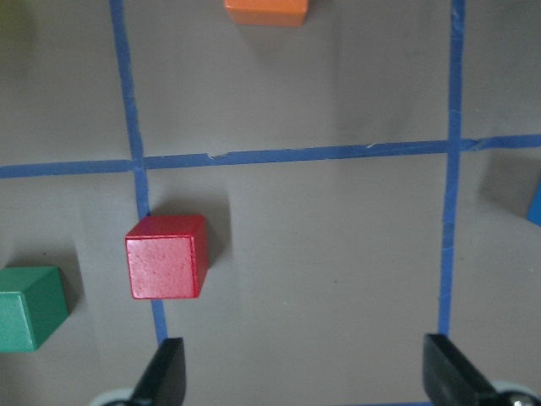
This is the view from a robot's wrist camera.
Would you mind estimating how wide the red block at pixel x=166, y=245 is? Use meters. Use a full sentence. Side to side, the width of the red block at pixel x=166, y=245 is about 0.059 meters.
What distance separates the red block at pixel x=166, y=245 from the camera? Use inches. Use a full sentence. Along the camera's viewing axis, the red block at pixel x=166, y=245 is 10.7 inches out.
